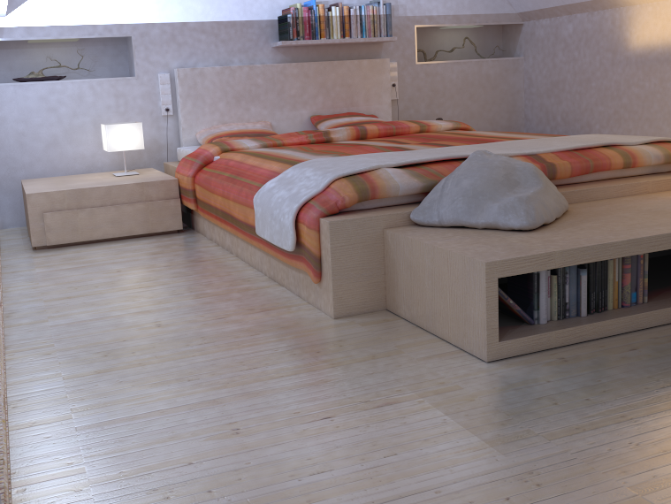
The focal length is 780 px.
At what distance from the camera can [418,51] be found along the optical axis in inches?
249

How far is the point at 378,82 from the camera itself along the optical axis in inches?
234

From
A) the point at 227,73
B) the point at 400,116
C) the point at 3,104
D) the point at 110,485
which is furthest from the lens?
the point at 400,116

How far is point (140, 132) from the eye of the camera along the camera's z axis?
16.0 feet

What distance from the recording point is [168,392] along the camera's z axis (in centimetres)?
223

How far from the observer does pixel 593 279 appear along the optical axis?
2.56 m

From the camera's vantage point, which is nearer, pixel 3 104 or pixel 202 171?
pixel 202 171

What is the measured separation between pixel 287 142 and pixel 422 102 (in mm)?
1937

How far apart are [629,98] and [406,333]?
3695 millimetres

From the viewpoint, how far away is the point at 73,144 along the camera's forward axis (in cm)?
523

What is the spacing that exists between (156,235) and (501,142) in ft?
6.89

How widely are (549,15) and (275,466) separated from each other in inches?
208

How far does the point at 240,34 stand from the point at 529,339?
386cm

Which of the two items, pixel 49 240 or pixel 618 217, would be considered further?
pixel 49 240

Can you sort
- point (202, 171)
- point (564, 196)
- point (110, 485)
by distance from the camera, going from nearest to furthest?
1. point (110, 485)
2. point (564, 196)
3. point (202, 171)

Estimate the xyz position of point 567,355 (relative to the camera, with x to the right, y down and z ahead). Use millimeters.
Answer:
(688, 308, 2371)

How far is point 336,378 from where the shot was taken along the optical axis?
2282mm

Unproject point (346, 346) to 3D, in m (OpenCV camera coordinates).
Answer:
(0.03, 0.30, 2.55)

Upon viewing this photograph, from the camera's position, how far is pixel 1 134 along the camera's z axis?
504 centimetres

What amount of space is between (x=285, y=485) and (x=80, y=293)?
199 centimetres

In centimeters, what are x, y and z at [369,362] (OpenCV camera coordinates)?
(10, 33, 239)

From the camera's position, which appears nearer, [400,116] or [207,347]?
[207,347]

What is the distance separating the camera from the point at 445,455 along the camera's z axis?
1.79m
